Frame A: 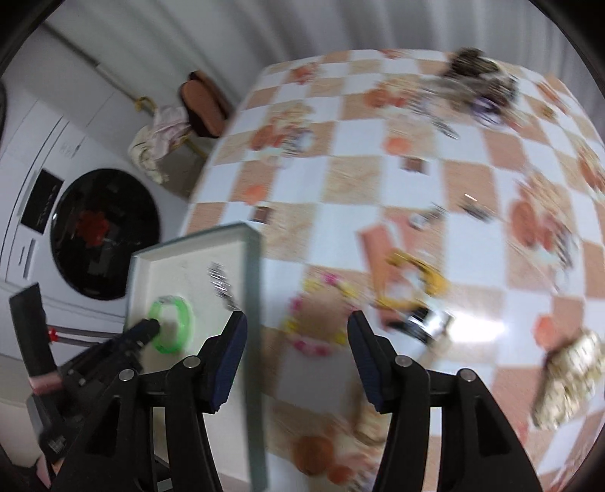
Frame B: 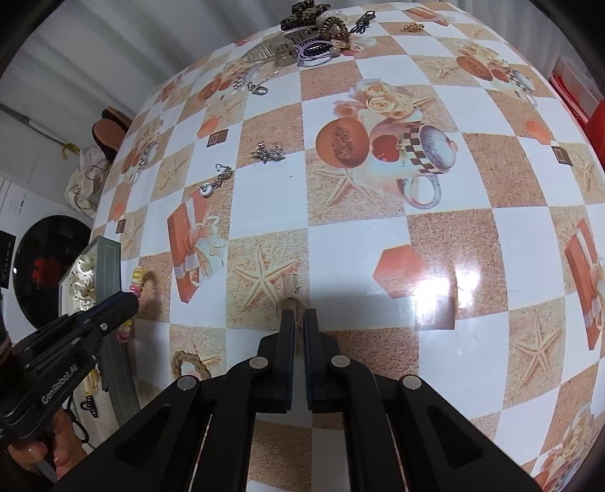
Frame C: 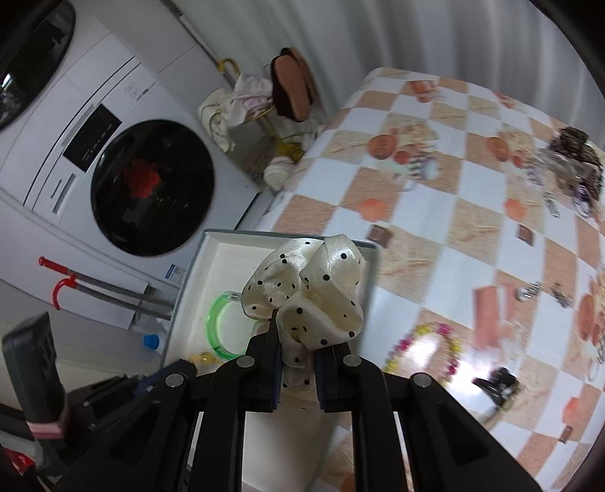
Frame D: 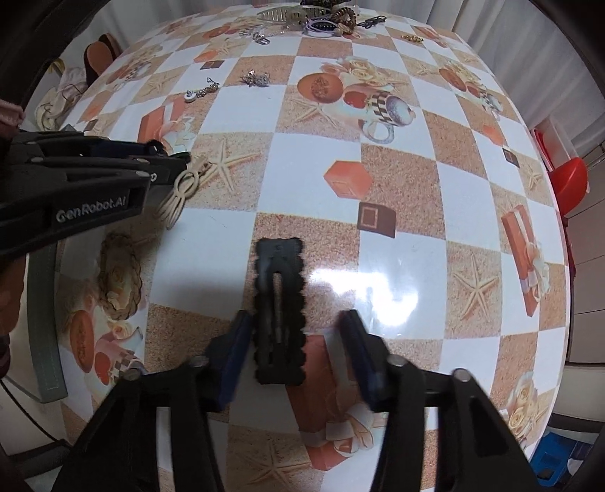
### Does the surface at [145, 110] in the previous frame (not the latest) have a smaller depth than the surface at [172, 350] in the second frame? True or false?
false

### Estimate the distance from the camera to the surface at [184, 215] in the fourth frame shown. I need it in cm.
14.1 centimeters

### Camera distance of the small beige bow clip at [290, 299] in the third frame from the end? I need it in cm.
14.6 centimeters

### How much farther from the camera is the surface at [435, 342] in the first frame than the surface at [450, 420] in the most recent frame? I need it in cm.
10.7 centimeters

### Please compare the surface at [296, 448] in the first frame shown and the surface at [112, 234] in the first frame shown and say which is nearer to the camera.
the surface at [296, 448] in the first frame shown

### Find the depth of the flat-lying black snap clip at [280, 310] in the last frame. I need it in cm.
12.2 centimeters

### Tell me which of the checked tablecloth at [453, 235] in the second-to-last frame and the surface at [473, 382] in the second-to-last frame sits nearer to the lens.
the surface at [473, 382] in the second-to-last frame

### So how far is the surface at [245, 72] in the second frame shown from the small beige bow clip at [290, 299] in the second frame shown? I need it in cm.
30.8 centimeters

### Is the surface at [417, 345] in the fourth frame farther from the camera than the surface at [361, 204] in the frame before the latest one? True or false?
false

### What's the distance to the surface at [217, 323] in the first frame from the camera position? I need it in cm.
23.3 centimeters

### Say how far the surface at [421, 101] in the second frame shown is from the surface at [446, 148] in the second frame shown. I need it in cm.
5.7 centimeters

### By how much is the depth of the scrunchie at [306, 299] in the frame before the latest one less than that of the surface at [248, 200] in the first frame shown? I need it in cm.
18.0 centimeters

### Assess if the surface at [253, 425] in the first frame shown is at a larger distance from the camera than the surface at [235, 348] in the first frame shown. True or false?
true

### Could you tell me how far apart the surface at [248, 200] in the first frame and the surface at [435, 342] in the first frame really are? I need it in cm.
25.1 centimeters

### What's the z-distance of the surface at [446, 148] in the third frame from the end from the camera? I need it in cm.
13.0 centimeters

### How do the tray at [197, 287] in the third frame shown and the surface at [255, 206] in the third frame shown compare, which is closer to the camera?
the tray at [197, 287] in the third frame shown

